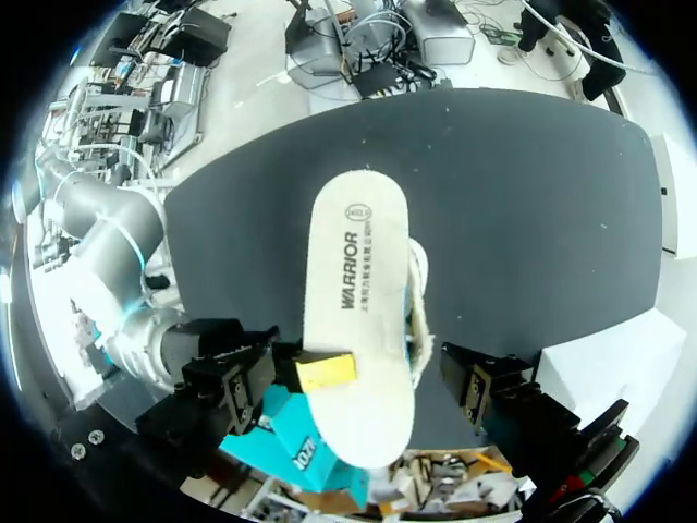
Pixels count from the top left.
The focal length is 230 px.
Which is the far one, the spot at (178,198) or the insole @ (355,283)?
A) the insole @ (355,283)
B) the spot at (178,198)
B

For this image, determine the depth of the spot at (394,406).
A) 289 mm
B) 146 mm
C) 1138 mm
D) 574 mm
B

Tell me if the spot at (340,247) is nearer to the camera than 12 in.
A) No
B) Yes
B

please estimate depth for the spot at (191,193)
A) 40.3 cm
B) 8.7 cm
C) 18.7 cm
A

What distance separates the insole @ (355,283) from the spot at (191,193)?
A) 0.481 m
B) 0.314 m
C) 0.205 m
A

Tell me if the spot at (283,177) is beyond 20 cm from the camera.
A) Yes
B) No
A

